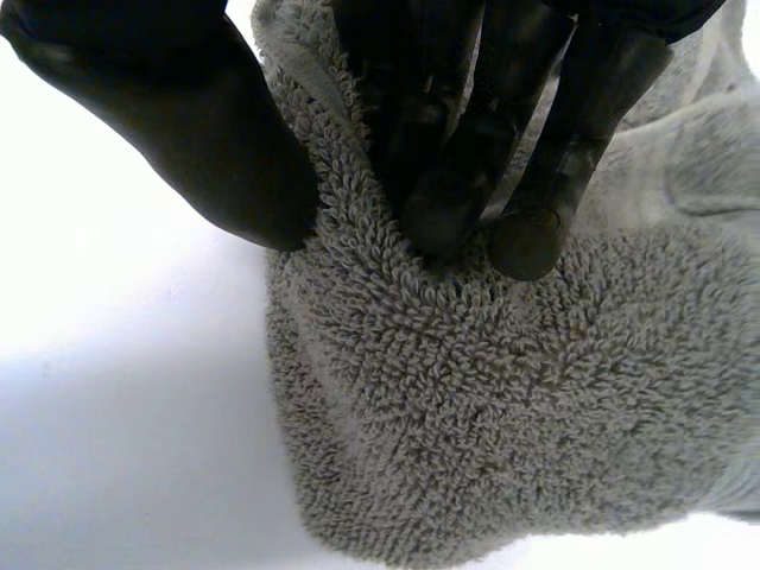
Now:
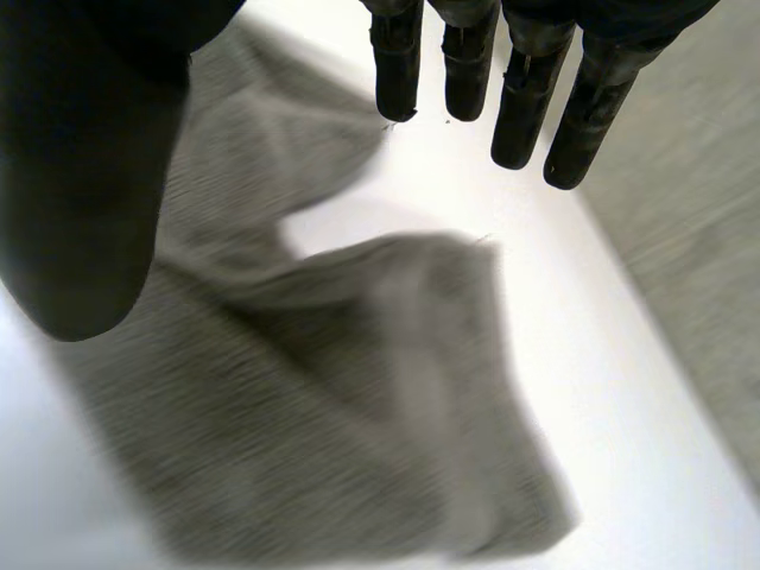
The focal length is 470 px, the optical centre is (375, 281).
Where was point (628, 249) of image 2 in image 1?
out of view
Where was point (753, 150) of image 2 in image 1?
out of view
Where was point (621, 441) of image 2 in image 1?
out of view
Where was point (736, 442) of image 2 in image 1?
out of view
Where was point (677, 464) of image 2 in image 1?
out of view
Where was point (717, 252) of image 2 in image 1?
out of view
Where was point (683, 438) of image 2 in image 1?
out of view
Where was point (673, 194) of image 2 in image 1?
out of view
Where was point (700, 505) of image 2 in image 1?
out of view
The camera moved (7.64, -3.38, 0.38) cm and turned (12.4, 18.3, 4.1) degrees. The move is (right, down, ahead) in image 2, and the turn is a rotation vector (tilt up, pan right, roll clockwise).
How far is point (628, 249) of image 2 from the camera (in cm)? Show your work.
Match in image 1: out of view, so can't triangulate
Depth ≈ 67.0 cm
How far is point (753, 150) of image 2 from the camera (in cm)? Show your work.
Match in image 1: out of view, so can't triangulate
Depth ≈ 56.6 cm
